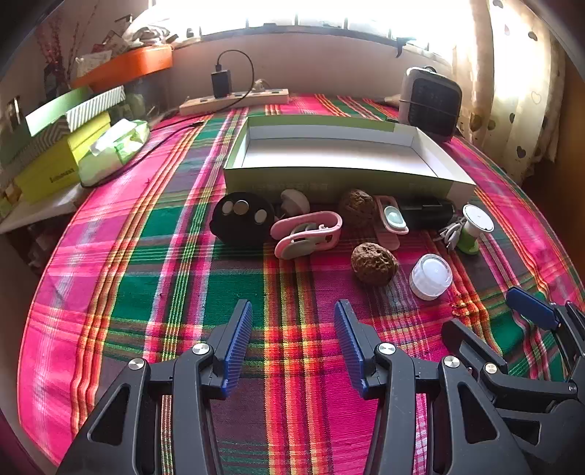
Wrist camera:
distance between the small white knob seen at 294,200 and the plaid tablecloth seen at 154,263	11.6 centimeters
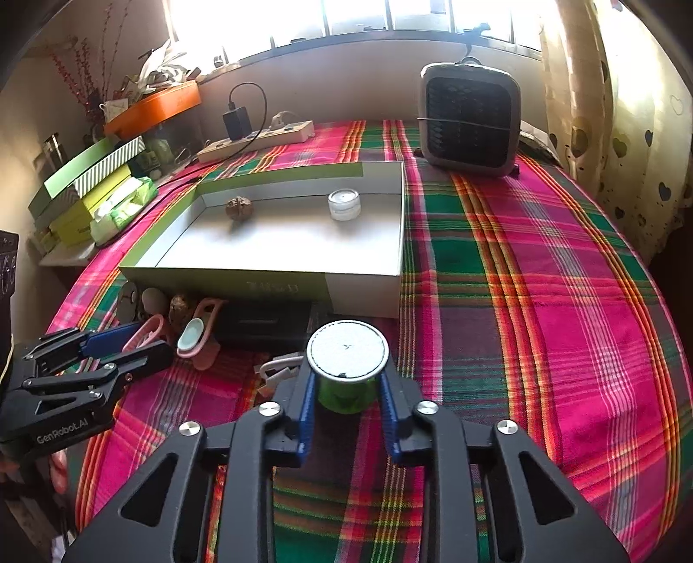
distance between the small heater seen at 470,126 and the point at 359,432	29.2 centimeters
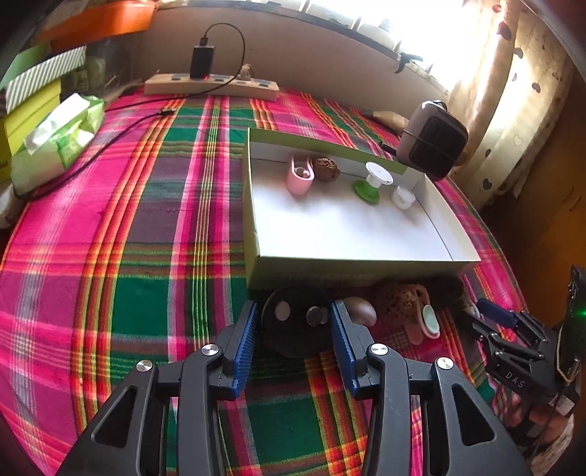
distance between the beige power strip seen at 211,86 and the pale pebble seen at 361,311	40.9 centimeters
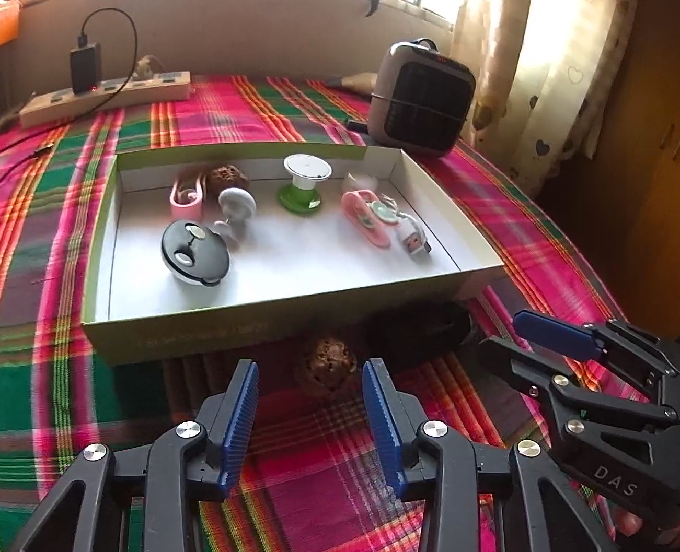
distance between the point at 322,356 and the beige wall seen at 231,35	57.1 centimeters
